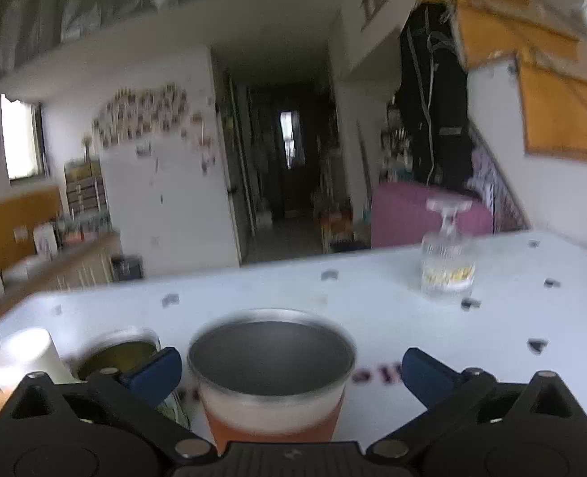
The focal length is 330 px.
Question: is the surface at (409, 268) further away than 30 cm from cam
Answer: yes

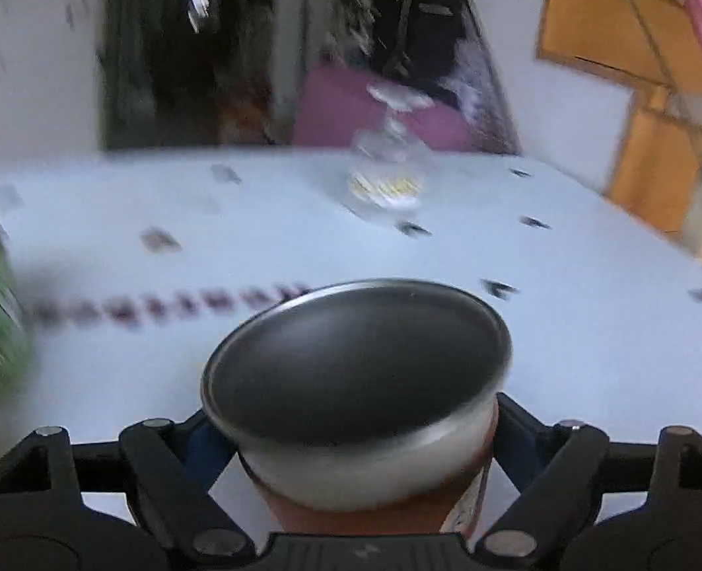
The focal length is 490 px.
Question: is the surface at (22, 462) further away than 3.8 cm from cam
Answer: yes

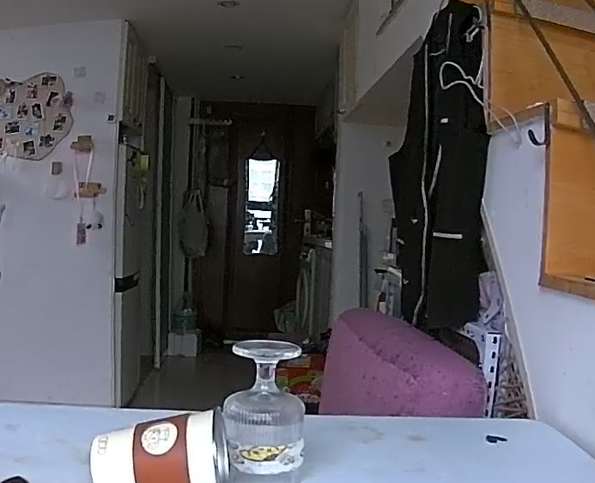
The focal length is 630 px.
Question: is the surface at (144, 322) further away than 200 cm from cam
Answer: yes

